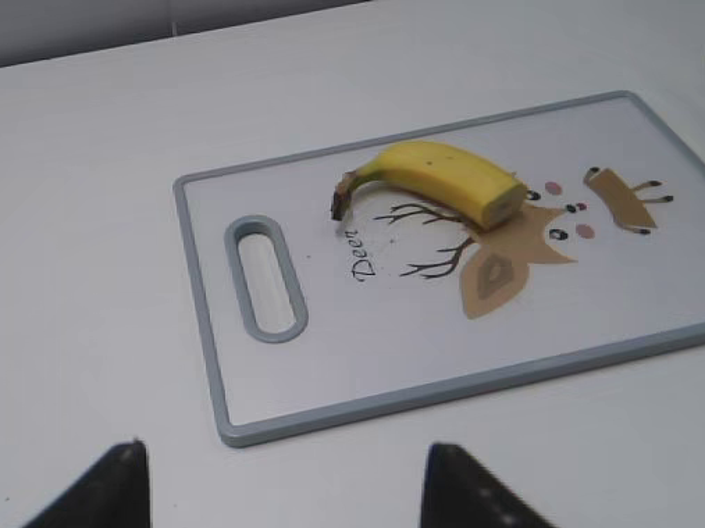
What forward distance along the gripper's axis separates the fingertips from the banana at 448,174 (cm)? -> 35.3 centimeters.
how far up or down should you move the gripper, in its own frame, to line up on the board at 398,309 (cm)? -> Down 7.4 centimeters.
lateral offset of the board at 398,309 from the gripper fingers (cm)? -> Right 7.5 centimeters.
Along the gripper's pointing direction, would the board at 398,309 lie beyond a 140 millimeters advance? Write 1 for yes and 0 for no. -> 1
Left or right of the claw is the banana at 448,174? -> Right.
